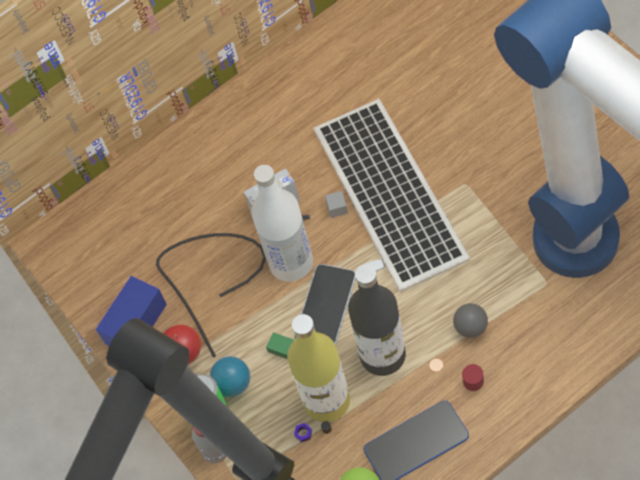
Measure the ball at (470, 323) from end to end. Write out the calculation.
Actual size ≈ 5.5 cm
Edge pixels: (470, 303), (470, 337)
Size in the image = 337 − 303 = 34 px
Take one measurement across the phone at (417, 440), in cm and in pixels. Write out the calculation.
Actual size ≈ 15.5 cm
Edge pixels: (373, 466), (458, 418)
Size in the image = √((458 − 373)² + (466 − 418)²) = 98 px
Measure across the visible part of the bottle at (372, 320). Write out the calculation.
Actual size ≈ 7.1 cm
Edge pixels: (352, 325), (398, 314)
Size in the image = √((398 − 352)² + (325 − 314)²) = 47 px
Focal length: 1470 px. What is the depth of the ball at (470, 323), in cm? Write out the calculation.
Distance from the camera = focal length × actual size / size in the image = 1470 × 5.5 / 34 = 237.8 cm
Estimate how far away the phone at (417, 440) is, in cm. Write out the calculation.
Distance from the camera = focal length × actual size / size in the image = 1470 × 15.5 / 98 = 232.5 cm
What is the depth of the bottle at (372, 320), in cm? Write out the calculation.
Distance from the camera = focal length × actual size / size in the image = 1470 × 7.1 / 47 = 222.1 cm
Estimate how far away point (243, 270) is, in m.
2.50
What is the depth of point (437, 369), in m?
2.38
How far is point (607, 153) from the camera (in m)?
2.52
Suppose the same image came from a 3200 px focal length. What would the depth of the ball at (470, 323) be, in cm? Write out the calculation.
Distance from the camera = focal length × actual size / size in the image = 3200 × 5.5 / 34 = 517.6 cm
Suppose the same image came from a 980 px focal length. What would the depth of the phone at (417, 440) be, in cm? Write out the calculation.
Distance from the camera = focal length × actual size / size in the image = 980 × 15.5 / 98 = 155.0 cm
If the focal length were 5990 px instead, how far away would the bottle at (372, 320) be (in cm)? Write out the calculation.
Distance from the camera = focal length × actual size / size in the image = 5990 × 7.1 / 47 = 904.9 cm
